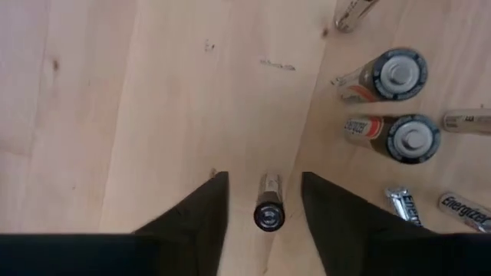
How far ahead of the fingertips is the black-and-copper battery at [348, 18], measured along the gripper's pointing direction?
14 millimetres
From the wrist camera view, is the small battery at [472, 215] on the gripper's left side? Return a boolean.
false
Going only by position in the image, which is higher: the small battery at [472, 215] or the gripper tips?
the gripper tips
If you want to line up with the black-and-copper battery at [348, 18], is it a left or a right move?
right
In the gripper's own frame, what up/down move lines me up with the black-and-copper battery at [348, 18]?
up by 68 millimetres
